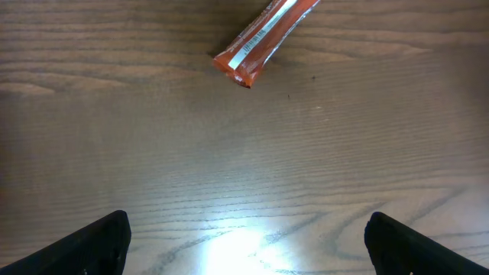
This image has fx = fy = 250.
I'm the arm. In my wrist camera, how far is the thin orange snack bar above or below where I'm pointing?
up by 3.0 cm
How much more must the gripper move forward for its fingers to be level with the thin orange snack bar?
19.8 cm
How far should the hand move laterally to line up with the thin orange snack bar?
left by 0.6 cm
